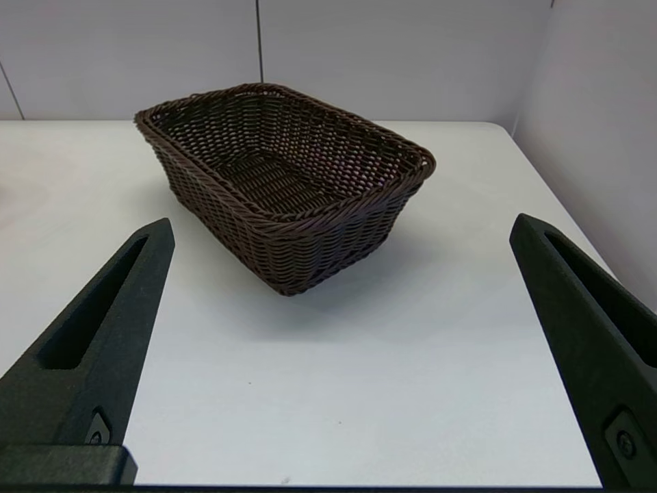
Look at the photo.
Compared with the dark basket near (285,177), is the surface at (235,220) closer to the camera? Yep.
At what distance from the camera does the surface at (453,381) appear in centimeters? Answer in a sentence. The depth is 31.2 centimeters.
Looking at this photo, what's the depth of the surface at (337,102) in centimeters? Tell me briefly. Roughly 66.8 centimeters.
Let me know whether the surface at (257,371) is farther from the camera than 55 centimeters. Nope.
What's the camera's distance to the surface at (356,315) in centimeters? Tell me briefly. 36.2 centimeters or so.
